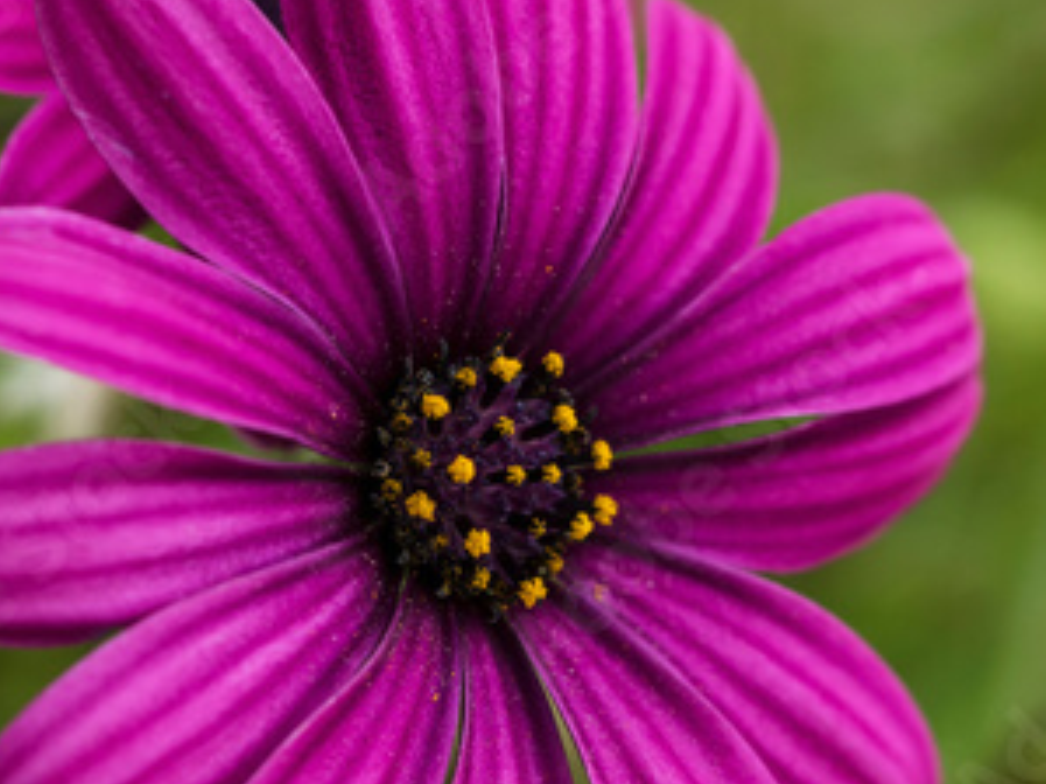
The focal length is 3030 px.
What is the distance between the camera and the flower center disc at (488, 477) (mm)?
146

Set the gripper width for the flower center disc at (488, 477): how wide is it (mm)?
12

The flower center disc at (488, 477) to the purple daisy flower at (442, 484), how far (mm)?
3

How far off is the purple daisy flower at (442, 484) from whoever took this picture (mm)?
144

